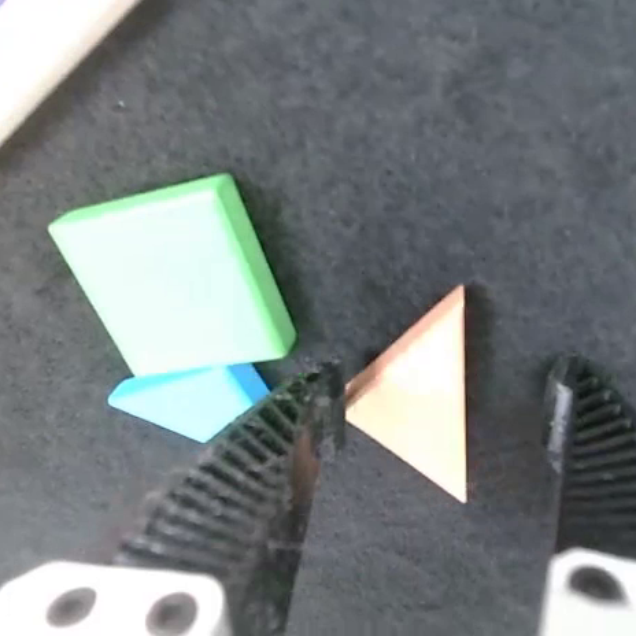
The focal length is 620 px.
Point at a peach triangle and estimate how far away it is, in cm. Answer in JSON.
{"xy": [421, 389], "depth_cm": 12.0}
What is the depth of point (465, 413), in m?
0.128
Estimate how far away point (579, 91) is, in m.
0.092
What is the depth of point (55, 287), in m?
0.132
